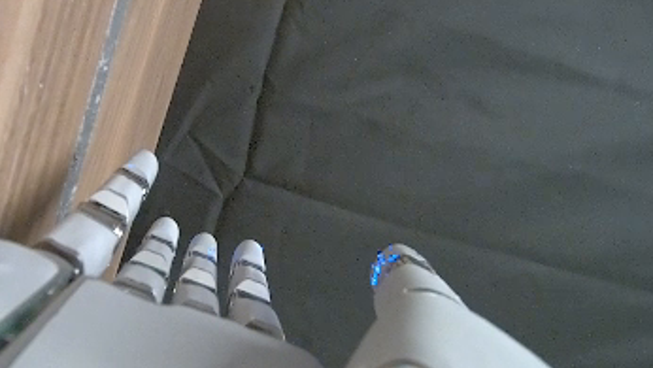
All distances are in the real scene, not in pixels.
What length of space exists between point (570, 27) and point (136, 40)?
477 millimetres

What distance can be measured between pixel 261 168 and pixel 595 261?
16.64 inches

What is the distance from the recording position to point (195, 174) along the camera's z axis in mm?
462

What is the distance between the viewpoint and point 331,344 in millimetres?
543

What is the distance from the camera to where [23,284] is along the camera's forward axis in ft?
0.195

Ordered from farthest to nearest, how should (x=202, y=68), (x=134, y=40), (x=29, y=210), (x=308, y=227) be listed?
(x=308, y=227), (x=202, y=68), (x=134, y=40), (x=29, y=210)

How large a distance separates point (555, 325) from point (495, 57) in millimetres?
322

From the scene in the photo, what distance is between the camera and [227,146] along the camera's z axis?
0.466m

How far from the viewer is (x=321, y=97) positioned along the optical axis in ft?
1.582

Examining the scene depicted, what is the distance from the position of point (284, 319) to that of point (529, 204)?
0.316 m

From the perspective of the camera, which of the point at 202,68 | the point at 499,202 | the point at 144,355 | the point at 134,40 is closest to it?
the point at 144,355

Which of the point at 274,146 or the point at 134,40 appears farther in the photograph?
the point at 274,146

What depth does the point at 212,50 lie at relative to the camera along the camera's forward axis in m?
0.443

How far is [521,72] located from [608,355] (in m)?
0.364

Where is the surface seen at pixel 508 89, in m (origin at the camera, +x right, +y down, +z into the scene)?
(0.190, -0.094, 0.532)

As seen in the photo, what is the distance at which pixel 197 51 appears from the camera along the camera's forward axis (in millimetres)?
440

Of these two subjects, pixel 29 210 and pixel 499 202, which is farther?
pixel 499 202

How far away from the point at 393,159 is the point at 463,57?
12.2cm

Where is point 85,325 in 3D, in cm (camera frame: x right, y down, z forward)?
(-3.8, 2.1, 5.9)

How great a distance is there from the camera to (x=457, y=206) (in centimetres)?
54.5

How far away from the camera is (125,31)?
20.4cm

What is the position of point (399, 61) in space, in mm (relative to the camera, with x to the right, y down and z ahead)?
(71, -122, 496)

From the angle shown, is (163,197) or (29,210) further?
(163,197)
